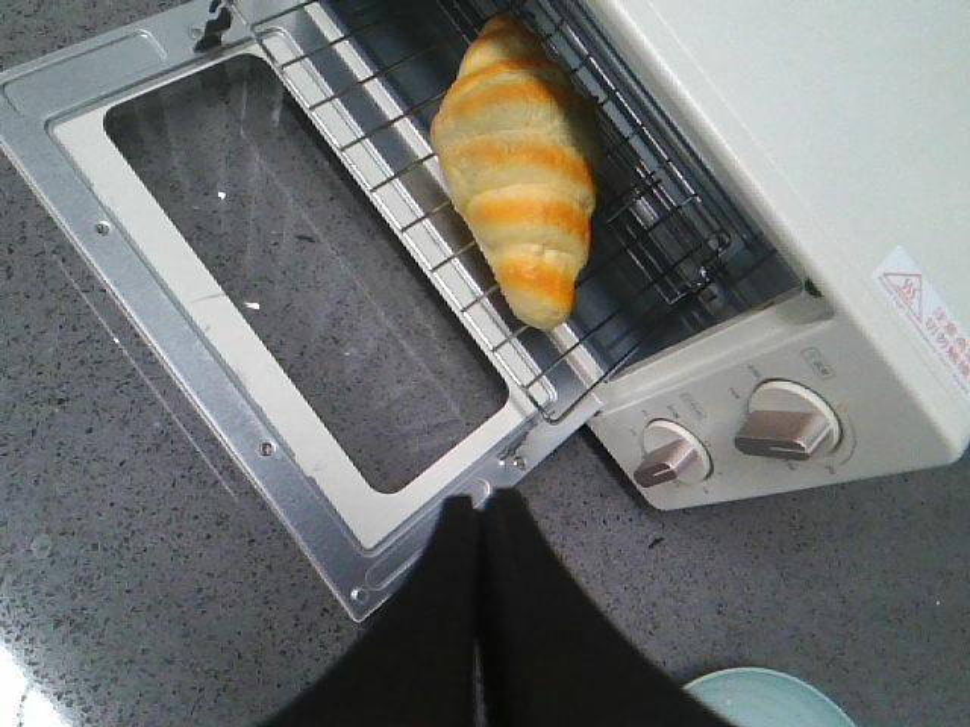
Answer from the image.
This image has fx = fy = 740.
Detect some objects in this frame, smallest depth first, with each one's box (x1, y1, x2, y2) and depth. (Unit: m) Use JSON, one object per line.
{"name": "white toaster oven", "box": [0, 0, 970, 618], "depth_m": 0.290}
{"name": "croissant", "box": [430, 14, 599, 329], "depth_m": 0.322}
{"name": "light green plate", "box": [685, 668, 855, 727], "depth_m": 0.413}

